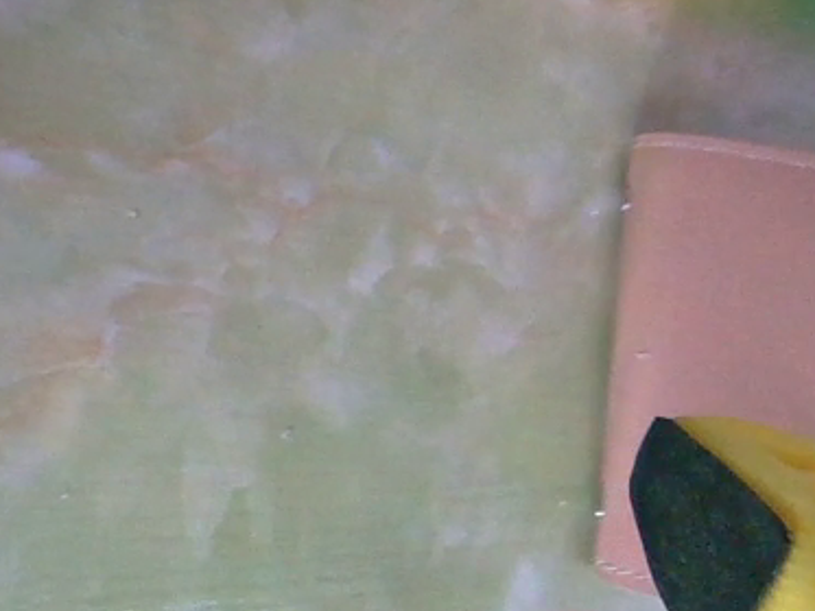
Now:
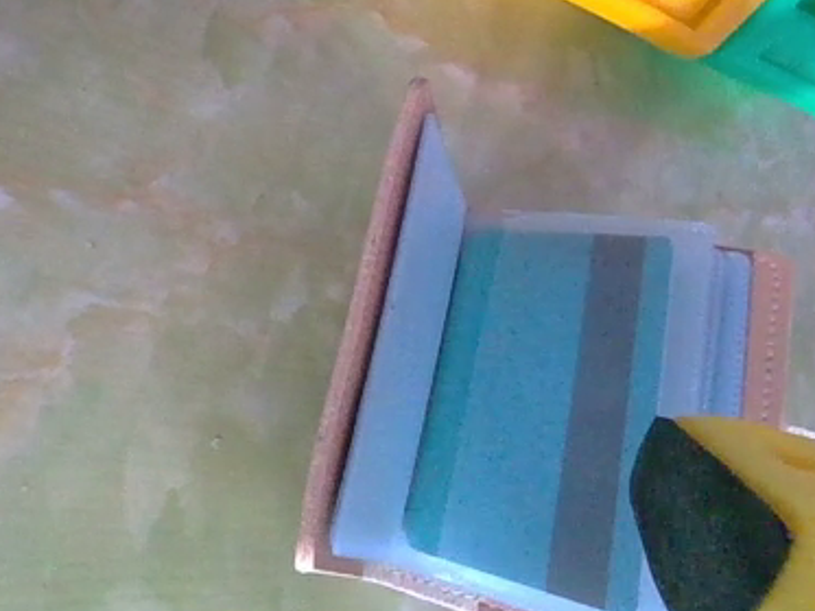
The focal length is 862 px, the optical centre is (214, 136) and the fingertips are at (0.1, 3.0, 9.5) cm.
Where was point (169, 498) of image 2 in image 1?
[234, 499]
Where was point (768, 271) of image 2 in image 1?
out of view
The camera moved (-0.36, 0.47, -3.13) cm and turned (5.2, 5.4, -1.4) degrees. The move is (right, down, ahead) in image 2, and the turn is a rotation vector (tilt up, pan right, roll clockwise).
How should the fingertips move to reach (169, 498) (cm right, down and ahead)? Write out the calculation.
Same point in image 1: (234, 499)
Lens distortion: small
Without the rotation = (234, 499) rotated by (-5.2, -5.4, 1.4) degrees = (141, 596)
Parallax in y = 596 - 498 = 98 px
Pixels from centre = 596 - 136 = 460 px
Depth = (focal length × move down - pixels from centre × move ahead) / parallax = (862 × 0.47 - 460 × (-3.13)) / 98 = (405.14 - (-1439.8)) / 98 = 1844.94 / 98 = 18.8 cm
Right of the camera = (x - centre x) × depth / focal length = (169 - 214) × 18.8 / 862 = -1.0 cm
Down from the camera = (y - centre y) × depth / focal length = (498 - 136) × 18.8 / 862 = 7.9 cm
Offset = (right, down, depth) - fingertips = (-1.0, 7.9, 18.8) - (0.1, 3.0, 9.5) = (-1.1, 4.9, 9.3) cm
Between the fingers? no
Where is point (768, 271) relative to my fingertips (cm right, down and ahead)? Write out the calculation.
Same point in image 1: out of view, so can't triangulate
Depth by eye ≈ 20.9 cm
Right of the camera ≈ 13.6 cm
Down from the camera ≈ 3.3 cm
Offset = (right, down, depth) - fingertips = (13.6, 3.3, 20.9) - (0.1, 3.0, 9.5) = (13.5, 0.3, 11.4) cm
Between the fingers? no
